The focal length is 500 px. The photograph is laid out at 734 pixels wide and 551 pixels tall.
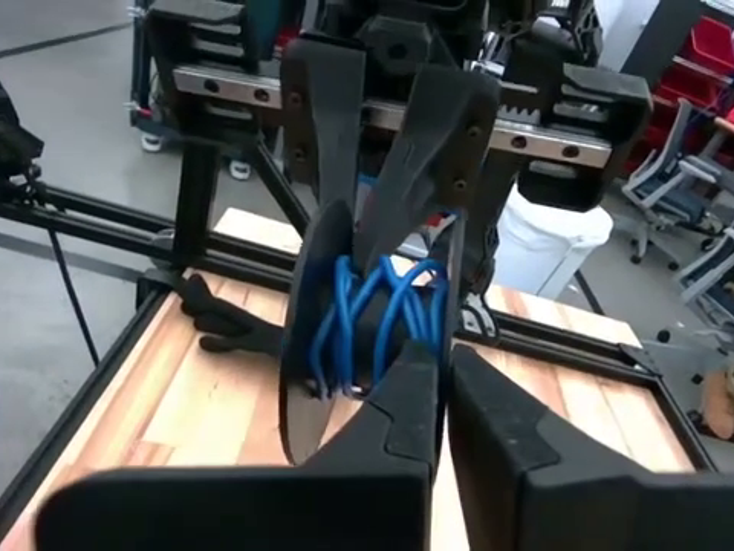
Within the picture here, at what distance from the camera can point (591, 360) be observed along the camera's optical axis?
2.441ft

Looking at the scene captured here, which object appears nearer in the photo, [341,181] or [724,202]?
[341,181]

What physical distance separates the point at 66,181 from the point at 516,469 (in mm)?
2439

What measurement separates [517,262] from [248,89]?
69.68 inches

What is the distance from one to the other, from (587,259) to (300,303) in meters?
3.323

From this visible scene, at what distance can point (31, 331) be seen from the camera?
1.487 m

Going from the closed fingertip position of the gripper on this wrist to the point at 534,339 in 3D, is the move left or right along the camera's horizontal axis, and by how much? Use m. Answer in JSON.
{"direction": "right", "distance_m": 0.246}

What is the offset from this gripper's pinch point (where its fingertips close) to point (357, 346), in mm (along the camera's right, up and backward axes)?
(-19, 2, -11)

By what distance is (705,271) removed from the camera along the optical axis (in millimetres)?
2040

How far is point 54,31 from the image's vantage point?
3.403 metres

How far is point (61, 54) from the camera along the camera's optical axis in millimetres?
3148

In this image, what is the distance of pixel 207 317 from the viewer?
0.585m

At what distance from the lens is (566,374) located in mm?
726

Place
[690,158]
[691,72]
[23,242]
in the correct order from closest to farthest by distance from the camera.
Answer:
[23,242], [690,158], [691,72]

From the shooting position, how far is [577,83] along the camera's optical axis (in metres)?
0.168

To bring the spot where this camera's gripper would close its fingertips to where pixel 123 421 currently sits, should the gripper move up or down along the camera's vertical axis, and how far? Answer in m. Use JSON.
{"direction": "down", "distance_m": 0.116}

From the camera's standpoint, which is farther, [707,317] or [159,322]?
[707,317]

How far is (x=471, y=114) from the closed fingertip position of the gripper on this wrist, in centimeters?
9.8

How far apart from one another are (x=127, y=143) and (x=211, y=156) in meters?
2.222

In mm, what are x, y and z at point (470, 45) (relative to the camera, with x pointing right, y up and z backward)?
(39, 86, -183)

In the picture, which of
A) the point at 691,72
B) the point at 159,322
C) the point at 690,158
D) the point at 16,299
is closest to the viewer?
the point at 159,322

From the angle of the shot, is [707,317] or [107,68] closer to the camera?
[707,317]

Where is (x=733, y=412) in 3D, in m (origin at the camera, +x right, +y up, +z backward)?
(1.474, -0.551, -1.891)

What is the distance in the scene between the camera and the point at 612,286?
2878 mm

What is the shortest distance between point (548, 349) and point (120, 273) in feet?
5.103

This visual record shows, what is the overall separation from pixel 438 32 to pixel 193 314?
1.610 feet

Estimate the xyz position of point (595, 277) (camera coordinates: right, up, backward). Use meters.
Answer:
(1.390, -0.014, -2.926)
